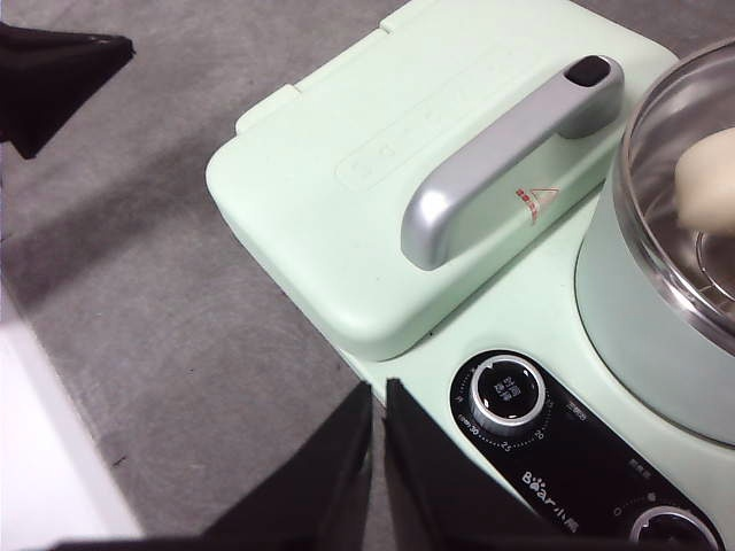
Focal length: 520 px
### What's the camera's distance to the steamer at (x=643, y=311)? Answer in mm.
about 200 millimetres

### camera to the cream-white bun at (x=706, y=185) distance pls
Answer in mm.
about 225 millimetres

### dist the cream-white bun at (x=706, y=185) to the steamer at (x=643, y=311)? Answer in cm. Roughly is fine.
about 7 centimetres

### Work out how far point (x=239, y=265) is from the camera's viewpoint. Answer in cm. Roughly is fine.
about 37 centimetres

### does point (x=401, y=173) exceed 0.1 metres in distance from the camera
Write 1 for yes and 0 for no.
1

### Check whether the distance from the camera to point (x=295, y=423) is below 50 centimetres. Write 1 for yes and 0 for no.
1

